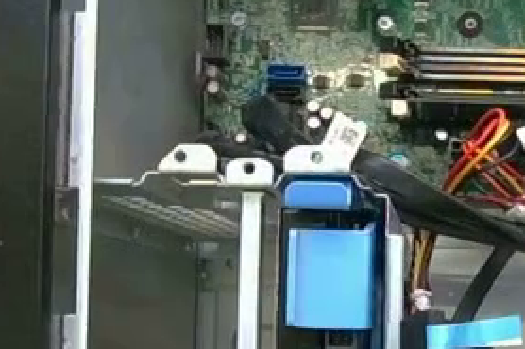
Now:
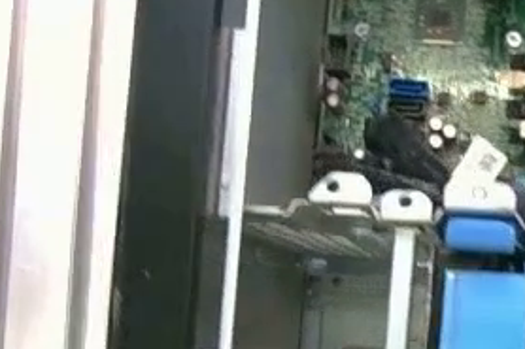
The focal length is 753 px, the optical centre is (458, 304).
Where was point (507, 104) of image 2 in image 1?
[380, 85]
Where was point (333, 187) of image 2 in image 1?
[180, 157]
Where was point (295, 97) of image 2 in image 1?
[170, 84]
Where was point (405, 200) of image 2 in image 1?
[248, 167]
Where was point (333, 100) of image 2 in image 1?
[213, 88]
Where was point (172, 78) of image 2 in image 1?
[15, 59]
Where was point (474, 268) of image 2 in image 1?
[318, 227]
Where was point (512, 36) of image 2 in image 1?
[384, 21]
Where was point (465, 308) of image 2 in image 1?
[308, 263]
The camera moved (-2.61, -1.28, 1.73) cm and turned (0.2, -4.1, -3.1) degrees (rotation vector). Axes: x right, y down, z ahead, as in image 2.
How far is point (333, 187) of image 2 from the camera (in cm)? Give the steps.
Match in image 1: (180, 157)
Lens distortion: small
Without the rotation = (180, 157) rotated by (-0.2, 4.1, 3.1) degrees = (248, 150)
Disparity in x = 248 - 333 = -85 px
Pixels from centre = 248 - 458 = -210 px
Depth = (focal length * move right - pixels from centre * move ahead) / disparity = (753 * (-2.61) - (-210) * 1.73) / (-85) = (-1965.33 - (-363.3)) / (-85) = -1602.03 / (-85) = 18.8 cm
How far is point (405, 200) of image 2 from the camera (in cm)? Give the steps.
Match in image 1: (248, 167)
Lens distortion: small
Without the rotation = (248, 167) rotated by (-0.2, 4.1, 3.1) degrees = (313, 162)
Disparity in x = 313 - 405 = -92 px
Pixels from centre = 313 - 458 = -145 px
Depth = (focal length * move right - pixels from centre * move ahead) / disparity = (753 * (-2.61) - (-145) * 1.73) / (-92) = (-1965.33 - (-250.85)) / (-92) = -1714.48 / (-92) = 18.6 cm
